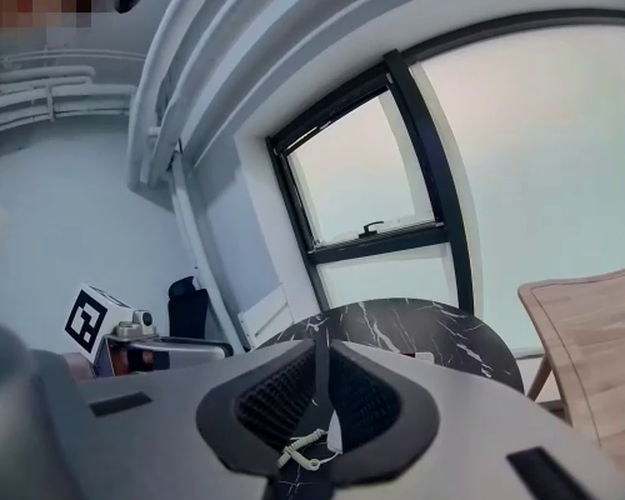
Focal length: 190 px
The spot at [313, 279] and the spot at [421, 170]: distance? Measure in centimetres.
94.1 cm
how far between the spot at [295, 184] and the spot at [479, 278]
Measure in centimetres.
121.0 cm
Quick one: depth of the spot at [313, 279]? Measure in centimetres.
131.1 cm
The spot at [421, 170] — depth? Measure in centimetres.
74.2 cm
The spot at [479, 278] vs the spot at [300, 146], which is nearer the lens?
the spot at [479, 278]
